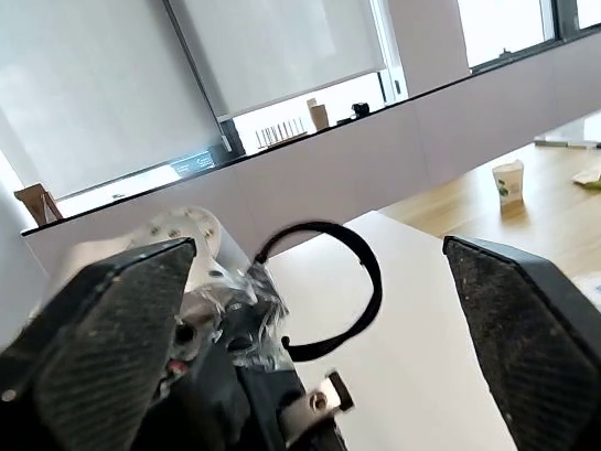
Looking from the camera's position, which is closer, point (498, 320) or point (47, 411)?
point (47, 411)

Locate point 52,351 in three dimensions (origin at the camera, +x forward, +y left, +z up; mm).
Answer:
(51, 37, -19)

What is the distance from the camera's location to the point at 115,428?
63 millimetres

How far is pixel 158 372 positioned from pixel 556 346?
0.083m

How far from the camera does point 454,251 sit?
0.093 meters

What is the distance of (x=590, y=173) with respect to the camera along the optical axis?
0.700 meters

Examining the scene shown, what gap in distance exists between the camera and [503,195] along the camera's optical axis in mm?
765

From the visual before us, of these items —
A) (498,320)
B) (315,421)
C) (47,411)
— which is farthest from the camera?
(315,421)

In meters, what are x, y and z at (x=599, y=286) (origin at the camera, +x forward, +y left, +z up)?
(0.439, -0.410, -0.083)

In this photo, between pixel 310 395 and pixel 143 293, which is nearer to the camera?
pixel 143 293

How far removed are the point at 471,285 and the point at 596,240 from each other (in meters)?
0.614

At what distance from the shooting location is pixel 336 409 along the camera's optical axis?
117 mm

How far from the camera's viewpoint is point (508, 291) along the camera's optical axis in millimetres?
67

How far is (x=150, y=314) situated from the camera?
0.252ft

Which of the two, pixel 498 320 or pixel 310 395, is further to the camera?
pixel 310 395

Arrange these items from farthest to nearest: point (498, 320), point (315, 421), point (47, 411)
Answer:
point (315, 421) > point (498, 320) > point (47, 411)

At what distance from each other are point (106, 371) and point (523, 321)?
79 millimetres

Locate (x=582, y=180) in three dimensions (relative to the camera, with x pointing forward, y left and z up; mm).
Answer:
(691, -601, 96)

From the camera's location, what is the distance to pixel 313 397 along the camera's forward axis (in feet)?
0.387

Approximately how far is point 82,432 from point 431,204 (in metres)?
0.923

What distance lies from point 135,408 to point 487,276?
0.082 metres

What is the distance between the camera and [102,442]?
0.195 feet

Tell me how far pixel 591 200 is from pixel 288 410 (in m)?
0.777
